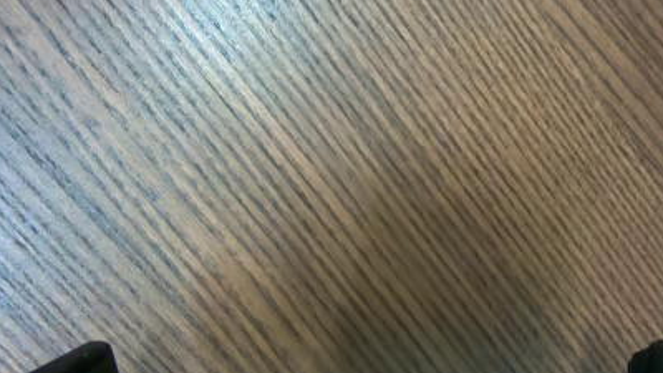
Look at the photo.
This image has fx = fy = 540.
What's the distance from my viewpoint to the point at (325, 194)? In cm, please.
approx. 12.1cm
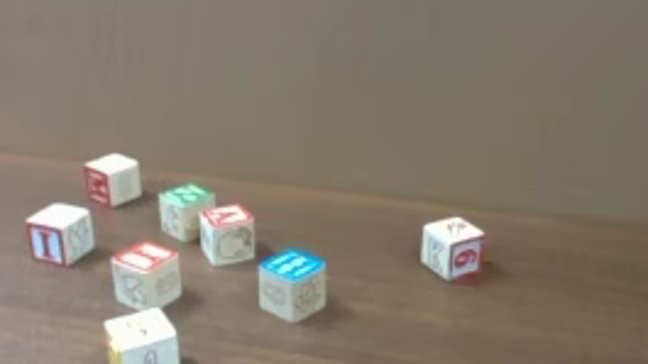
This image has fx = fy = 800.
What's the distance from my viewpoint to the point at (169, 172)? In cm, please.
approx. 69.1cm
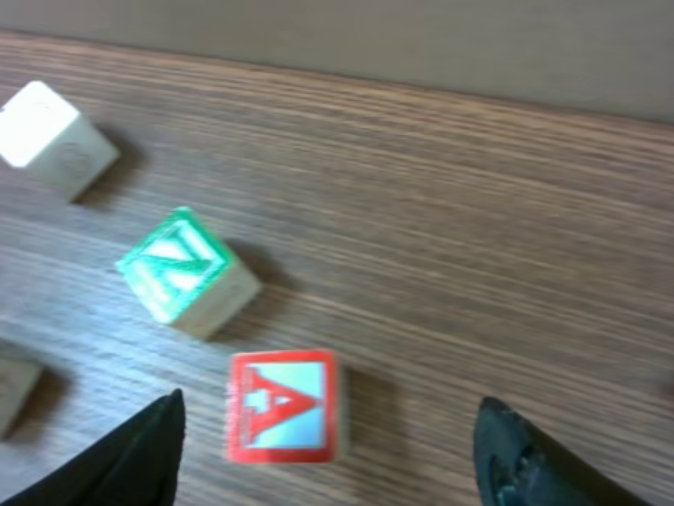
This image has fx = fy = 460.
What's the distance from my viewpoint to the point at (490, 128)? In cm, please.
approx. 18.3cm
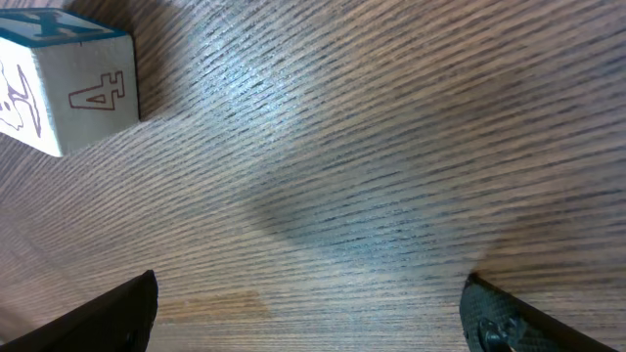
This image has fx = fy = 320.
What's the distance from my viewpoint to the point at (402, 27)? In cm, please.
approx. 6.9cm
